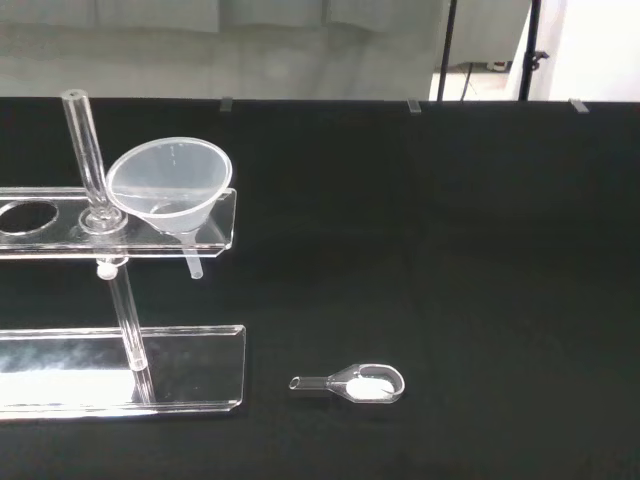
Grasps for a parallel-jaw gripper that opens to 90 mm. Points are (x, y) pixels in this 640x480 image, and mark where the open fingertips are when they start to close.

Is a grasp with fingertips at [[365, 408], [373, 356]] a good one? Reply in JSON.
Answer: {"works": true}

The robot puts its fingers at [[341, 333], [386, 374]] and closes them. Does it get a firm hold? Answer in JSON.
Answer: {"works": false, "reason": "finger_hits_object"}

